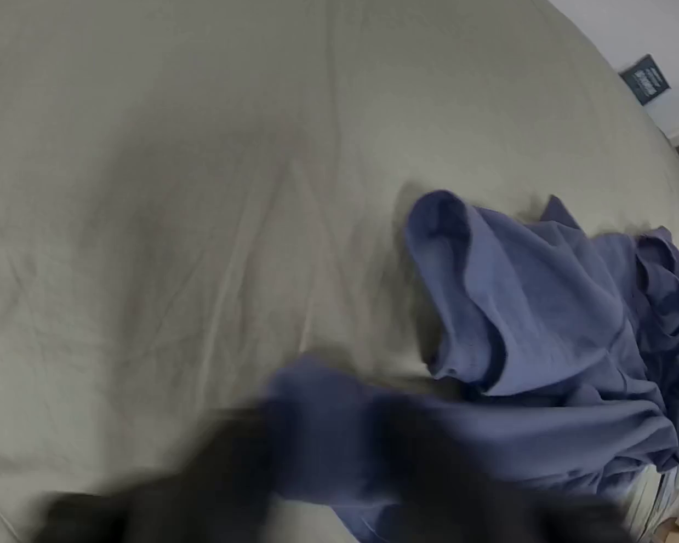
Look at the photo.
Query: hey which is further back, the spot at x=157, y=114 or the spot at x=535, y=114
Result: The spot at x=535, y=114.
Query: Estimate, in the real 3D scene, the distance from the spot at x=270, y=190 to the spot at x=452, y=152.
Result: 12.3 cm.
Query: 5.7 cm: is the spot at x=270, y=190 farther than that from the camera? Return a boolean.
Result: True
Query: Depth check: is the spot at x=557, y=64 in front of the spot at x=452, y=152 from the camera's point of view? Return a boolean.
Result: False
Query: How far does the camera sit from the spot at x=466, y=165?
Result: 18.7 cm.
Query: How far does the spot at x=383, y=3 lie from the point of view of this shot?
Result: 20.1 cm.
Query: What is the true 3D distance from the spot at x=157, y=114 to the spot at x=535, y=114?
Result: 33.0 cm.
